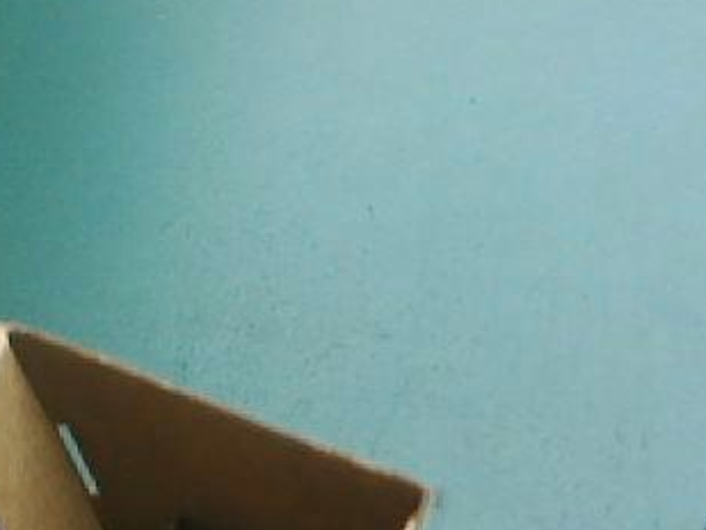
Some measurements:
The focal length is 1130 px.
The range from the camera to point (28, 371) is 11.4 inches.
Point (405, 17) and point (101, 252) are 8.5 inches apart.
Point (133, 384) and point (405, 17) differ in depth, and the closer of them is point (133, 384).
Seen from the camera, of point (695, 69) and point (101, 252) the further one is point (695, 69).
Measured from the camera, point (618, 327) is 19.7 inches away.
